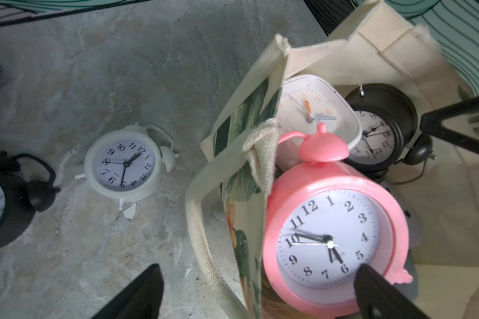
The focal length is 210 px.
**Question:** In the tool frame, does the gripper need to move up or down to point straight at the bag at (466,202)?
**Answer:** down

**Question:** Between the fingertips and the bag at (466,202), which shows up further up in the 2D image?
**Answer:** the bag at (466,202)

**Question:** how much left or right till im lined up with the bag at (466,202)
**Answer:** right: 20.4 cm

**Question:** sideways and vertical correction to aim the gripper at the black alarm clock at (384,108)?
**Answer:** right: 13.0 cm, up: 2.7 cm

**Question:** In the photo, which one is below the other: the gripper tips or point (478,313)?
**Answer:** point (478,313)

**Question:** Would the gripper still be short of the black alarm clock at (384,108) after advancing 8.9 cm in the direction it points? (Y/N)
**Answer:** Y

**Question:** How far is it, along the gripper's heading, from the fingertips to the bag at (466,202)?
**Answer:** 10.0 cm

